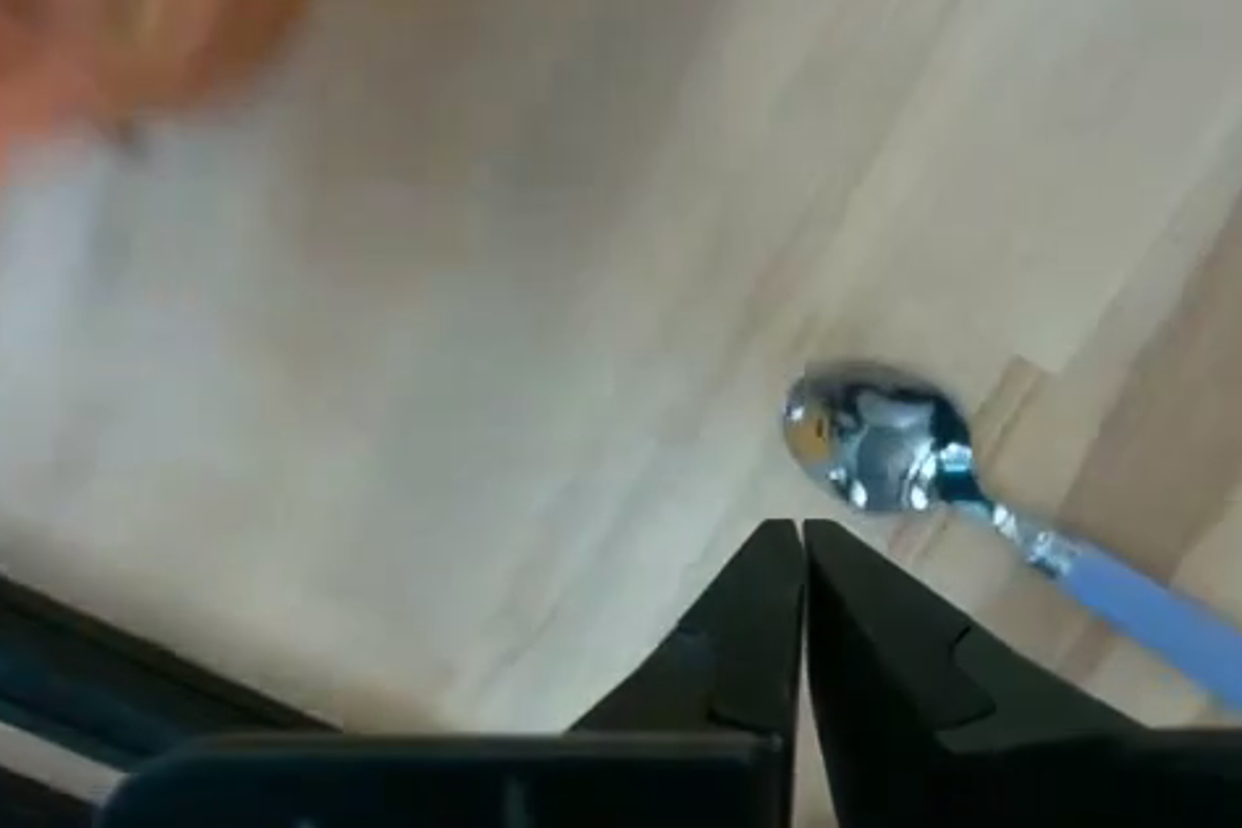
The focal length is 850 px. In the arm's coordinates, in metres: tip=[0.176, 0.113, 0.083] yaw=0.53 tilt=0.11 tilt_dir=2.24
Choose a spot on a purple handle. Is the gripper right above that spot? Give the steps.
Purple handle: pixel (1219, 656)
Spot straight below the gripper: (777, 401)
Offset right in the image ≈ 0.116 m
Offset up in the image ≈ -0.069 m
Image right, in the arm's axes = (cos(yaw), sin(yaw)) = (cos(0.53), sin(0.53)) = (0.863, 0.506)
Image up, in the arm's axes = (-sin(yaw), cos(yaw)) = (-0.506, 0.863)
Move = offset right · image right + offset up · image up = 0.116 · (0.863, 0.506) + (-0.069) · (-0.506, 0.863) = (0.135, -0.001) m
New position = tip + move = (0.176, 0.113) + (0.135, -0.001) = (0.311, 0.112) m
Length of the move = √(0.135² + (-0.001)²) = 0.135 m
Lined up (within 0.02 m)? 0.135 ≥ 0.02, so no
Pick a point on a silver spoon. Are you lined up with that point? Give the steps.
Silver spoon: pixel (873, 428)
Spot straight below the gripper: (777, 401)
Offset right in the image ≈ 0.022 m
Offset up in the image ≈ -0.005 m
Image right, in the arm's axes = (cos(yaw), sin(yaw)) = (cos(0.53), sin(0.53)) = (0.863, 0.506)
Image up, in the arm's axes = (-sin(yaw), cos(yaw)) = (-0.506, 0.863)
Move = offset right · image right + offset up · image up = 0.022 · (0.863, 0.506) + (-0.005) · (-0.506, 0.863) = (0.022, 0.007) m
New position = tip + move = (0.176, 0.113) + (0.022, 0.007) = (0.198, 0.120) m
Length of the move = √(0.022² + 0.007²) = 0.023 m
Lined up (within 0.02 m)? 0.023 ≥ 0.02, so no
